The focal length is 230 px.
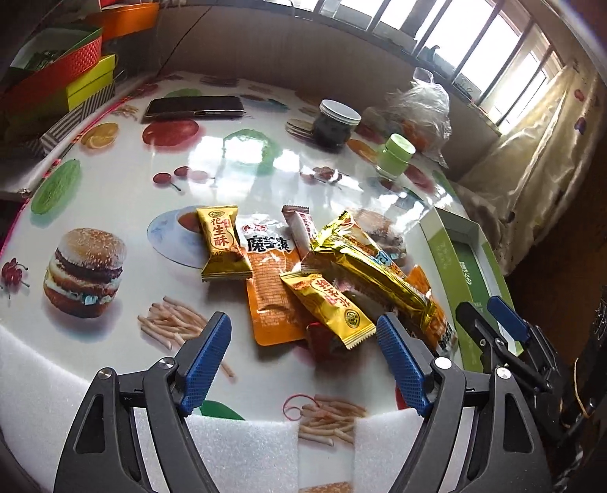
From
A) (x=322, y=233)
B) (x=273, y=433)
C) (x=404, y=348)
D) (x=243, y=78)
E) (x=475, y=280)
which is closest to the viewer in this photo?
(x=404, y=348)

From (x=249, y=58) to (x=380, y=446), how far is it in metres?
0.716

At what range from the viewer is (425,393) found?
0.062 metres

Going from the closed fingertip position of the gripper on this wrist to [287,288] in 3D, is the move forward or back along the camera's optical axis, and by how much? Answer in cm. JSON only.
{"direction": "forward", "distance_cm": 5.4}

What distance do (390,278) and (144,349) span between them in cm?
20.0

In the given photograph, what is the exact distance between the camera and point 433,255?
11.28 inches

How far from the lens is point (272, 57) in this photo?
41.2cm

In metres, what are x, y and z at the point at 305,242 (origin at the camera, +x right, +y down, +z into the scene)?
(0.003, -0.011, 0.204)

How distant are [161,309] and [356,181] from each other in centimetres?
29.0

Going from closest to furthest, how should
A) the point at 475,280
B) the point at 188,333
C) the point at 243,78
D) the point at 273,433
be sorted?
1. the point at 273,433
2. the point at 188,333
3. the point at 475,280
4. the point at 243,78

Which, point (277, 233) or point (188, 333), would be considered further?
point (277, 233)

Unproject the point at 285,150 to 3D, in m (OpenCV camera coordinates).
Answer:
(-0.022, -0.144, 0.300)

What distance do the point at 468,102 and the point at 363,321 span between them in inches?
30.31

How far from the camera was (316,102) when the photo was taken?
0.455 m

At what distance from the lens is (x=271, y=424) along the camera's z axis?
5.14 inches

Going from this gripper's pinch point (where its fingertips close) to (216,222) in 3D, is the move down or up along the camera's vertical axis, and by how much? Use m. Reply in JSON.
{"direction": "up", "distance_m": 0.061}

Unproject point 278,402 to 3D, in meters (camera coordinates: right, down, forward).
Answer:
(-0.017, 0.107, 0.144)

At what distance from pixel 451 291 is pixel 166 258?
31.5 centimetres

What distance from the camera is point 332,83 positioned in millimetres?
475

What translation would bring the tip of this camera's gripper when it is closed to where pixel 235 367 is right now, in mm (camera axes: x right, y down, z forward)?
(-47, 46, 18)

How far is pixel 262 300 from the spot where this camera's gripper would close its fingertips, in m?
0.052

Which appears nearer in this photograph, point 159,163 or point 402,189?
point 159,163

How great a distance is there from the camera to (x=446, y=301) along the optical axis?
0.828 ft

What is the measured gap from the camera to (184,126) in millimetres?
266

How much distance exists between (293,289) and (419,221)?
0.796 ft

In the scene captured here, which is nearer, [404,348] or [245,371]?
[404,348]

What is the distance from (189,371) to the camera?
68 mm
